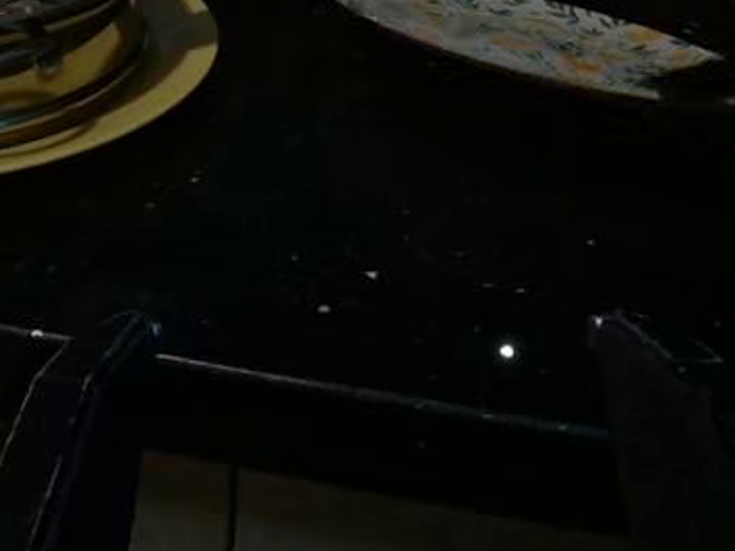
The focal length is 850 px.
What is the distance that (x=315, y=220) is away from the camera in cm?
29.6

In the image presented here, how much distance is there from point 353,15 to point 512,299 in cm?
21.8

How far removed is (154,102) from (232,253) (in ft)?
0.262

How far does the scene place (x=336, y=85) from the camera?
370 millimetres

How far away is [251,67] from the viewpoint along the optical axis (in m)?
0.376

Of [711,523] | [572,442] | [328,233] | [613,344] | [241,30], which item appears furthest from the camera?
[241,30]

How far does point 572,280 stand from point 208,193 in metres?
0.131

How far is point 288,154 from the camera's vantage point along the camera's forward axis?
0.327m

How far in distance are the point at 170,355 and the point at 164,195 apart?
0.256 feet

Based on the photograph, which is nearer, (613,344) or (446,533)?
(613,344)

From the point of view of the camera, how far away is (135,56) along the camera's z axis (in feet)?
1.103

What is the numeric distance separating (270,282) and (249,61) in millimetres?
152

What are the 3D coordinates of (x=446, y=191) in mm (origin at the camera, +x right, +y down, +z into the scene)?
(29, -32, 317)

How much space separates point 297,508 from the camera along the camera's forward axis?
0.319 meters

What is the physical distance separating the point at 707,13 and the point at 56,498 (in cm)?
51.2

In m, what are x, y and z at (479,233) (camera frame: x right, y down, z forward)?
(0.039, -0.015, 0.301)

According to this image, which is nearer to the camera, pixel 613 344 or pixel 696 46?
pixel 613 344

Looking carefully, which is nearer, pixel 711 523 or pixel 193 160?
pixel 711 523

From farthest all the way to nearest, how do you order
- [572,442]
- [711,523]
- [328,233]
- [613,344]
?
[328,233] → [572,442] → [613,344] → [711,523]

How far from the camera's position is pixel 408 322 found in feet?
0.863

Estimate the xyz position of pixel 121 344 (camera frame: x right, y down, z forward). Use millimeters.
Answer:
(-28, 8, 95)

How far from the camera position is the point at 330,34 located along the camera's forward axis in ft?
1.352

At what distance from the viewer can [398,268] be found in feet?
0.926
